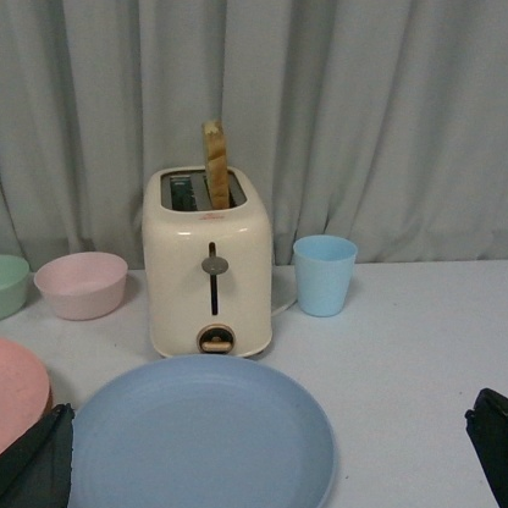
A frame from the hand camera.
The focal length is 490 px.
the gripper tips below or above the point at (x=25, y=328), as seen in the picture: below
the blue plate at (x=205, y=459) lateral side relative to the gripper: left
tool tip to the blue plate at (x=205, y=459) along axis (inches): 8.4
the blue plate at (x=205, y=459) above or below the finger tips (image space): below
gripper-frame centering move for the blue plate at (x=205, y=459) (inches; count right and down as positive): [-0.6, 10.1]
